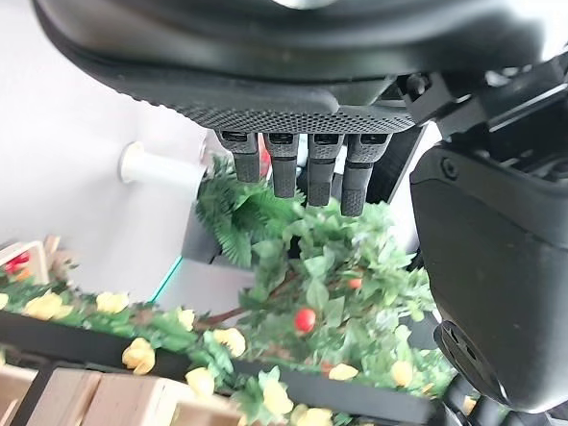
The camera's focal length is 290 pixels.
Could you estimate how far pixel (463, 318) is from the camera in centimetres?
The camera is 8.5 centimetres from pixel (463, 318).
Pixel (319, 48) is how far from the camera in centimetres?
Looks like 4.7 centimetres.
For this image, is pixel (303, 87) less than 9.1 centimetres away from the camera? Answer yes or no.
Yes.
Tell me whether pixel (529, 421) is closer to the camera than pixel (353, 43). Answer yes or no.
No.
